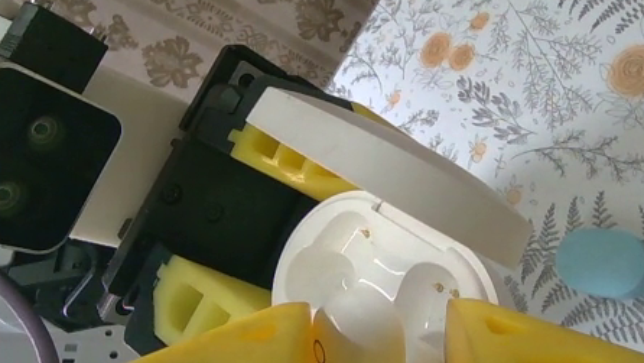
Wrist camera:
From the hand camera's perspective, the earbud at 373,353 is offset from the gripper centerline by 1.0 cm down.
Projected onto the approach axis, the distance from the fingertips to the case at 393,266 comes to 1.8 cm.
